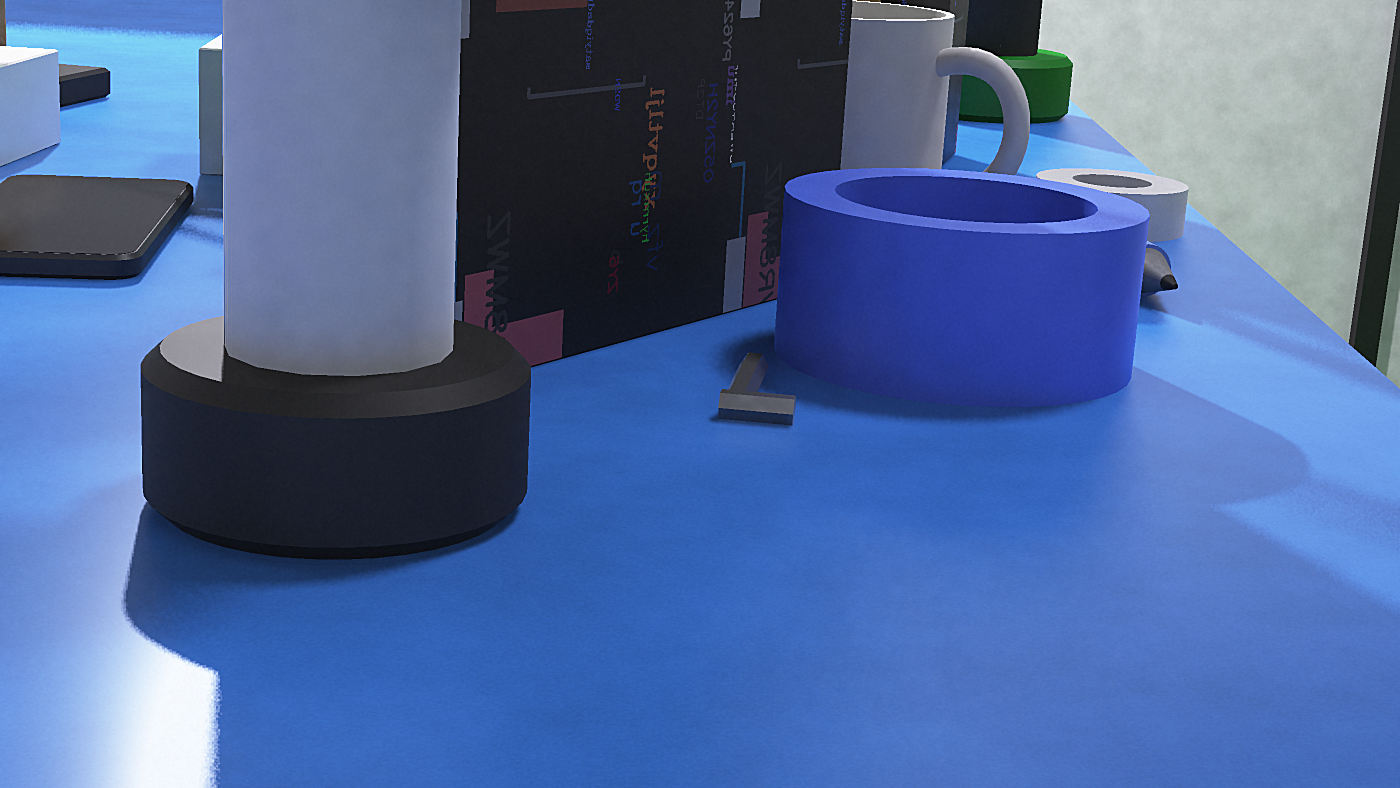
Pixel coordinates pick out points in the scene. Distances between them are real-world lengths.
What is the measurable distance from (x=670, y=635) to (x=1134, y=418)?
0.212 metres

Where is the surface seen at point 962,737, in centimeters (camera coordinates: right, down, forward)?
(4.5, 5.9, 35.0)

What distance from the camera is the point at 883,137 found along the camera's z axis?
29.65 inches

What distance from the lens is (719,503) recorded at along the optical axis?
465 mm

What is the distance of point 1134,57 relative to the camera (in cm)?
381.5

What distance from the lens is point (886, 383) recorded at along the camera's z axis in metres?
0.562

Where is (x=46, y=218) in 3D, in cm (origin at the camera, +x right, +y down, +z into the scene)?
(-22.1, -5.9, 69.4)

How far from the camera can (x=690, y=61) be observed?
23.82 inches

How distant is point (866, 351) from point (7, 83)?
0.435 metres

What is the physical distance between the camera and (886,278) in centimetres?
55.6

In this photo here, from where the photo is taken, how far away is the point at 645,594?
1.337 ft

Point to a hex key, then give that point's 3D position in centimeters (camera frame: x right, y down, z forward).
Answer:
[751,401], at (1.3, 0.2, 52.9)

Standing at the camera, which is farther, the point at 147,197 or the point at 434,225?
the point at 147,197

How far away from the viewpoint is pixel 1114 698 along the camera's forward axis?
370mm

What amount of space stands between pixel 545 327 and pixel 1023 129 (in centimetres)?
25.3

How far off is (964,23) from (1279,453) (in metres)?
0.494

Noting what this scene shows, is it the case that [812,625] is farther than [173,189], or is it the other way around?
[173,189]

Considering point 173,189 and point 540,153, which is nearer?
point 540,153
